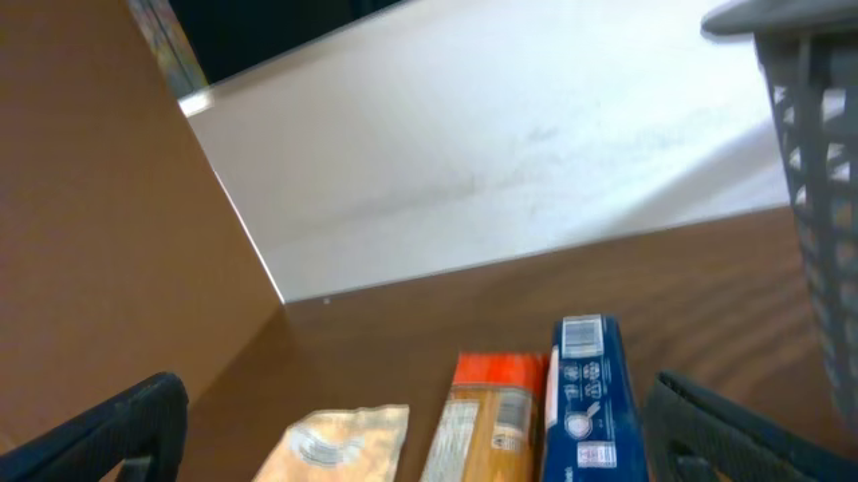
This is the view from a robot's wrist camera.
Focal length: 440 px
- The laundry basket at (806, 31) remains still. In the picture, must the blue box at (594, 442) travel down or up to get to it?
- up
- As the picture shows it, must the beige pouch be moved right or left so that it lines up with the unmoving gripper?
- right
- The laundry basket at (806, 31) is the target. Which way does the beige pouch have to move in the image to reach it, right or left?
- right
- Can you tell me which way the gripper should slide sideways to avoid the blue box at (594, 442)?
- left
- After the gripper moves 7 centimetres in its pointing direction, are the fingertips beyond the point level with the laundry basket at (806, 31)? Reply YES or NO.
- NO
